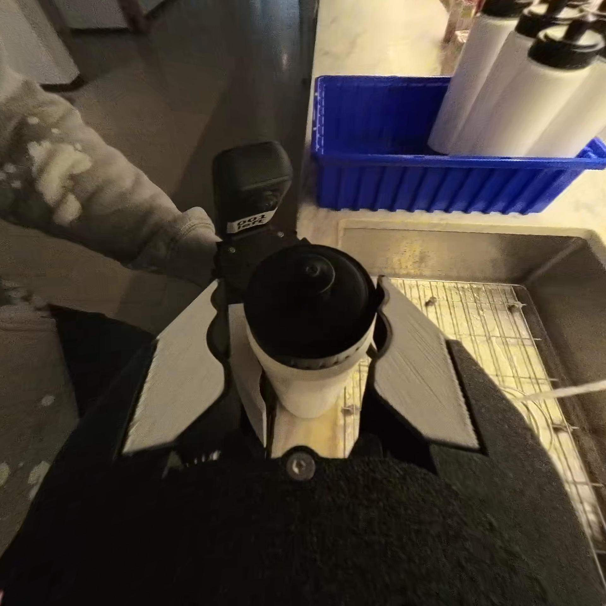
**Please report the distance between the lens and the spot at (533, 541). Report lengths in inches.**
1.8 inches

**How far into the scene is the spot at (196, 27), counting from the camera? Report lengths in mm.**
3671 millimetres

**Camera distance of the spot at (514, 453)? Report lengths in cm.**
5.8 centimetres

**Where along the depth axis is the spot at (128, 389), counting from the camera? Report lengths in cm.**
7.2 centimetres

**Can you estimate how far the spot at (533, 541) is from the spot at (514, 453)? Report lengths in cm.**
1.7 centimetres

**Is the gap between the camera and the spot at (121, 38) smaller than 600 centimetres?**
Yes

